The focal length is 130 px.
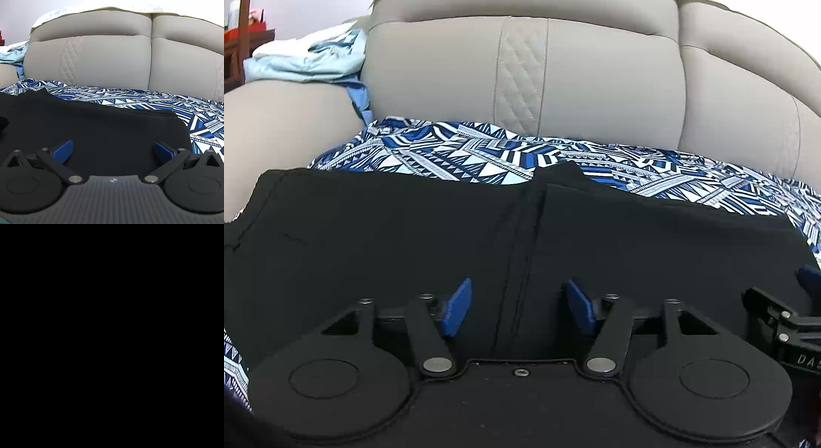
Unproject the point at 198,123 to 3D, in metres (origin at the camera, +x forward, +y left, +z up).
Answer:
(0.212, -0.168, -0.023)

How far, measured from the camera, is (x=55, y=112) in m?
0.215

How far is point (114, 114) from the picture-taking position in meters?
0.210

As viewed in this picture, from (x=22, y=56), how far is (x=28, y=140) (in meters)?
0.668

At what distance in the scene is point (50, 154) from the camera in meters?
0.087

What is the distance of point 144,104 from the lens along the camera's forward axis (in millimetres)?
285

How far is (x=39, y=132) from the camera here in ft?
0.517

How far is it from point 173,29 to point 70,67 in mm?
468

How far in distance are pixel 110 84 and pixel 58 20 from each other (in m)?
0.444

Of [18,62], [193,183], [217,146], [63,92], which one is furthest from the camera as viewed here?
[18,62]

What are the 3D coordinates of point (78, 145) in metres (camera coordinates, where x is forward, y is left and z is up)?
(0.149, 0.040, -0.039)

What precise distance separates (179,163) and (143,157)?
0.200 feet

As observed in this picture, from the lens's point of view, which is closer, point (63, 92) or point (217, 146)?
point (217, 146)

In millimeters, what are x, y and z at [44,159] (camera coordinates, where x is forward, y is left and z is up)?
(74, 45, -31)

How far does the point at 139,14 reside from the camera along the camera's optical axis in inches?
17.89

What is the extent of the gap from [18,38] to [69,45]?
92.1cm

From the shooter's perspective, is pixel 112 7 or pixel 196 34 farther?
pixel 112 7

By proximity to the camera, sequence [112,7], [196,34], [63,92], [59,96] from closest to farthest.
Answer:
[59,96], [63,92], [196,34], [112,7]

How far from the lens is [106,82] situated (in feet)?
1.612

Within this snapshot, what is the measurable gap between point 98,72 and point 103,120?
334mm

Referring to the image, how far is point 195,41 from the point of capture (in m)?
0.417

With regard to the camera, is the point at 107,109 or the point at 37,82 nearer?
the point at 107,109

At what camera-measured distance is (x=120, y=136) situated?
0.550 ft
